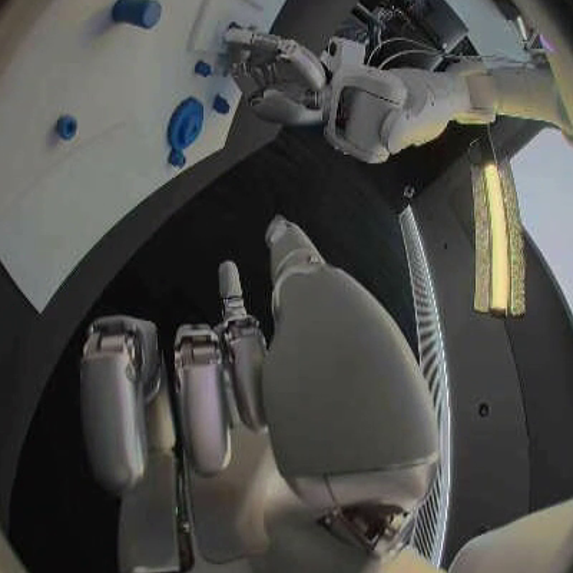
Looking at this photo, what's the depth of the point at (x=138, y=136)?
Looks like 150 mm.
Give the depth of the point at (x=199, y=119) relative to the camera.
Its depth is about 213 mm.
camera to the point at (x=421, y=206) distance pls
Around 2282 mm.
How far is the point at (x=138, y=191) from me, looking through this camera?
The point at (x=138, y=191) sits about 201 mm away.
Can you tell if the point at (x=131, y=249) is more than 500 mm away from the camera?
No
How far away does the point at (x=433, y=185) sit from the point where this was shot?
Estimated at 2263 mm.
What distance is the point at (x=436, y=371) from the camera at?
Close to 1161 mm.
